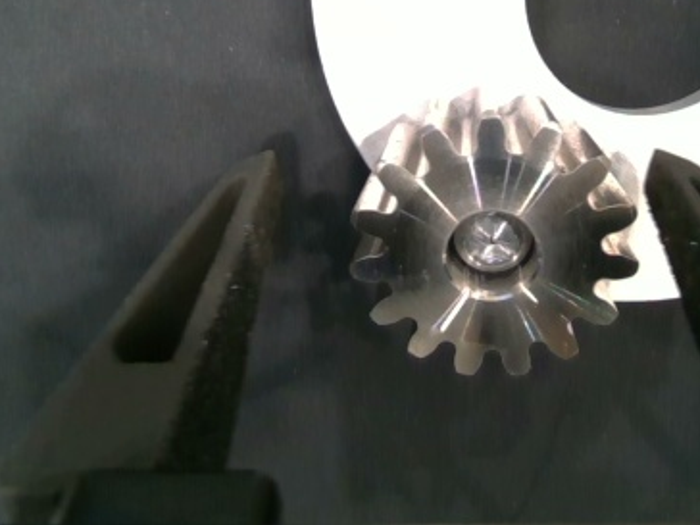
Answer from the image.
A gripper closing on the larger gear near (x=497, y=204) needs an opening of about 47 millimeters.
